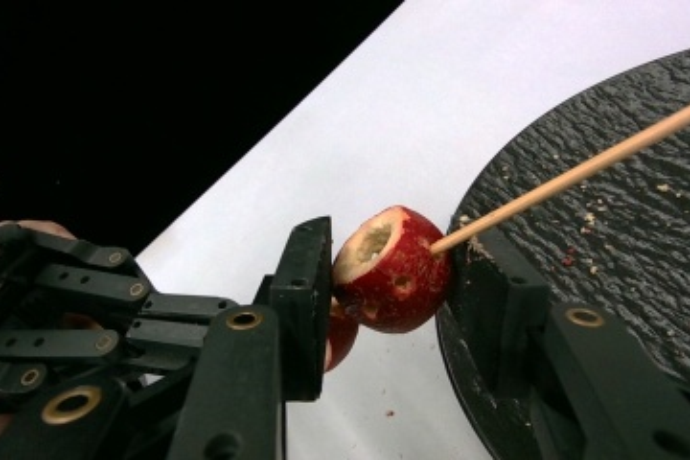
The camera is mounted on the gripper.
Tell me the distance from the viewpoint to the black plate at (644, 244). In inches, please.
6.3 inches
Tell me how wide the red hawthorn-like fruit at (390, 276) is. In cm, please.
2.7 centimeters
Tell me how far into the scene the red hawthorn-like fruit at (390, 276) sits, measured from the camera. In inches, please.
3.5 inches
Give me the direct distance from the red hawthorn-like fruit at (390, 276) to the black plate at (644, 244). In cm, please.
12.4 centimeters
